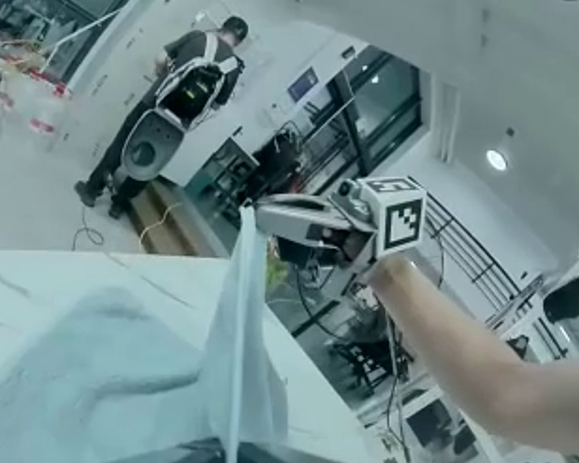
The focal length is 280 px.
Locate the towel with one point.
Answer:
(232, 398)

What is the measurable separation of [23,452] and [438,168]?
836.5cm

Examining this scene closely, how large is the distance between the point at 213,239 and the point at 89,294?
7.966 feet

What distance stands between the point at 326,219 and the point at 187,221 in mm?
2380

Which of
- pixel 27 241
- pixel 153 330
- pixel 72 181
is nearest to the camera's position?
pixel 153 330

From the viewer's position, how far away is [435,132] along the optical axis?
22.395ft

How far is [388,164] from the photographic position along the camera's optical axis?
6932 mm

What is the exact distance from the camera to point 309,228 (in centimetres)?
30.9

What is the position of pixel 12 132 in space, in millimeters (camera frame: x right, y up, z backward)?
(-2037, 928, -1591)

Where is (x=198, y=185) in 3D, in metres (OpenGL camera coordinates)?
(-1.010, 0.550, -3.172)

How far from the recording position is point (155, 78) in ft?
7.204

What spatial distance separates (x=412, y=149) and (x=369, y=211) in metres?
7.422

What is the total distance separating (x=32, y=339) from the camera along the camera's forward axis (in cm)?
16.8

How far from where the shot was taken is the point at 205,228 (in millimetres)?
2739

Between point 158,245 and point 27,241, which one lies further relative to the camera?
point 158,245

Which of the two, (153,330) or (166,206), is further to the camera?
(166,206)

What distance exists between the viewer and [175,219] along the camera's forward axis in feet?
7.640

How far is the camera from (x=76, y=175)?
1.921 m
